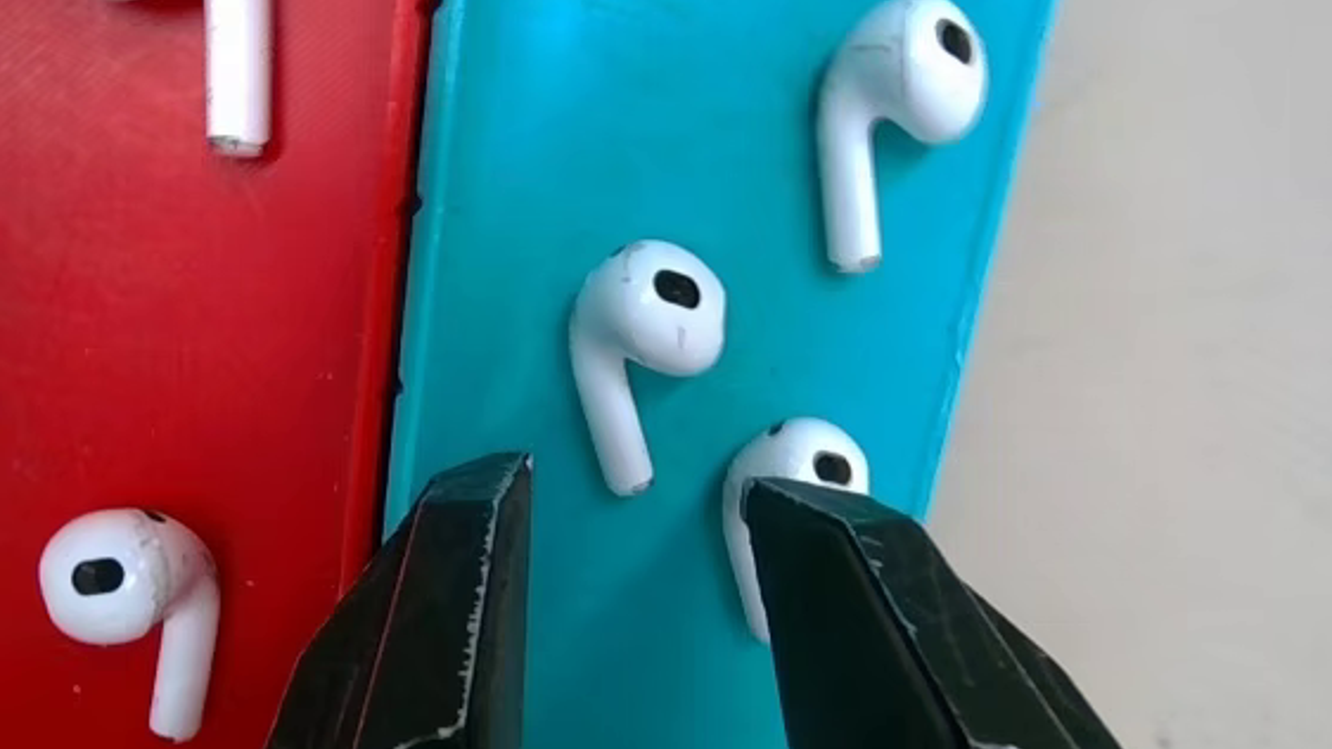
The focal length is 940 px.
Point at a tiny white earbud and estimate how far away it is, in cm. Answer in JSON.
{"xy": [119, 572], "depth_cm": 9.4}
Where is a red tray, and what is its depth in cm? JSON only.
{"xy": [84, 311], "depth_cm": 10.1}
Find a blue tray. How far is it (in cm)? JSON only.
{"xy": [636, 29], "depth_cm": 10.1}
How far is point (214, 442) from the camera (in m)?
0.11
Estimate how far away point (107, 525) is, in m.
0.10
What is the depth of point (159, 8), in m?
0.10
